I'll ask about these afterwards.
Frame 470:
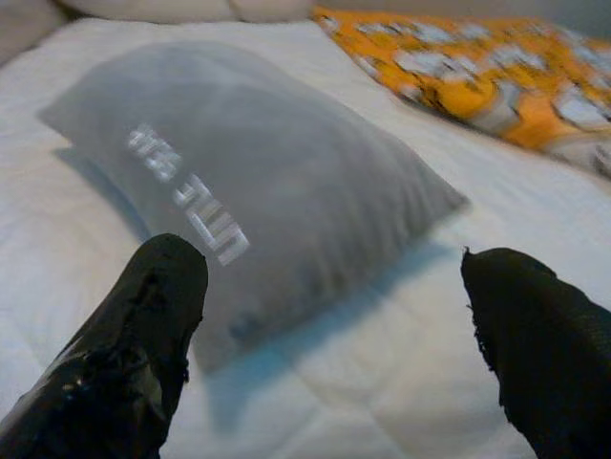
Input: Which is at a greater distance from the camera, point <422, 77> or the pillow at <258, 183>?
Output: point <422, 77>
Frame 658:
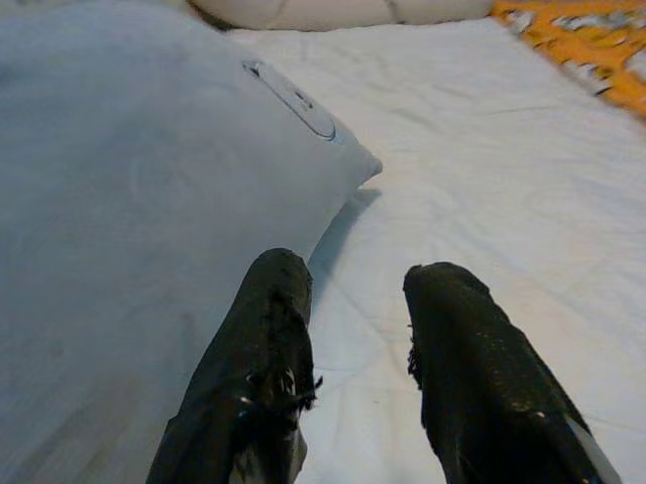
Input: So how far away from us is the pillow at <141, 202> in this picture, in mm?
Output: 206 mm
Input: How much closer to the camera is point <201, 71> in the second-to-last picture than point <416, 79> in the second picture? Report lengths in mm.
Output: 333 mm
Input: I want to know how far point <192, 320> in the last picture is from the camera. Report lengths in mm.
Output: 211 mm
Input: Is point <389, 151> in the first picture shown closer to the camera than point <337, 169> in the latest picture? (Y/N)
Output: Y
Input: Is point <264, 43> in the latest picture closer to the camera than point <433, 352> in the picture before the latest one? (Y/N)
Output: N
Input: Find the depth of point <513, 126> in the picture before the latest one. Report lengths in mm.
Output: 580 mm
